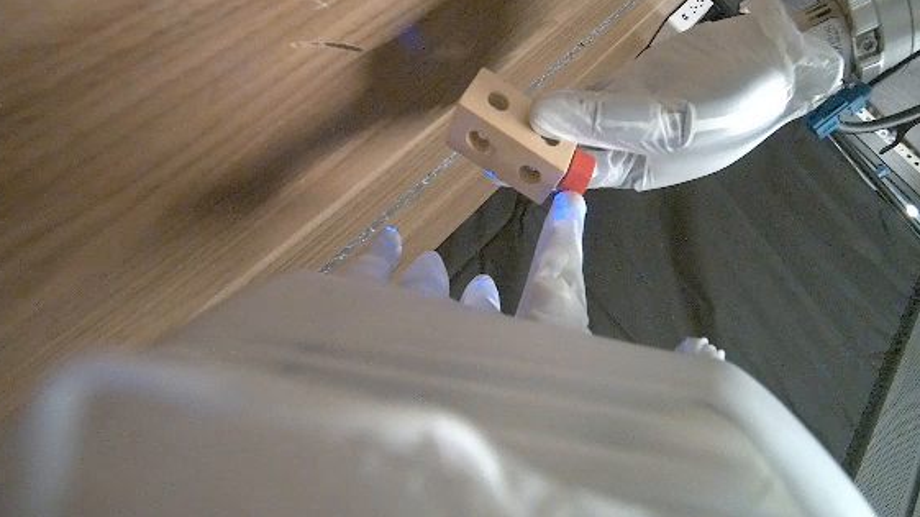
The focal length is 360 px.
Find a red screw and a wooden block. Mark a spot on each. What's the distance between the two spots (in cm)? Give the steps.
Red screw: at (581, 171), depth ≈ 19.0 cm
Wooden block: at (507, 133), depth ≈ 17.4 cm
Difference across the image ≈ 4.1 cm
Depth difference = 19.0 − 17.4 = 1.6 cm
Distance = √(difference across the image² + depth difference²) = √(4.1² + 1.6²) = 4.4 cm
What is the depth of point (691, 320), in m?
0.679
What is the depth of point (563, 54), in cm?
42.1
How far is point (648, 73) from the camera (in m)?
0.201
